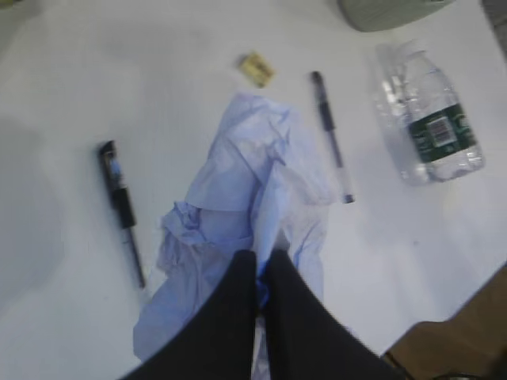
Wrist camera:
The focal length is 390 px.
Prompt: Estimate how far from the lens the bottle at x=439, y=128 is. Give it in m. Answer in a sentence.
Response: Looking through the camera, the bottle at x=439, y=128 is about 0.458m away.

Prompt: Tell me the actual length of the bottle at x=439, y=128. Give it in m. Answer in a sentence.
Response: Based on the photo, the length of the bottle at x=439, y=128 is estimated at 0.172m.

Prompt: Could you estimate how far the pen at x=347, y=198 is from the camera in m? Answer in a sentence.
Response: From the viewpoint of this photo, the pen at x=347, y=198 is 0.422m away.

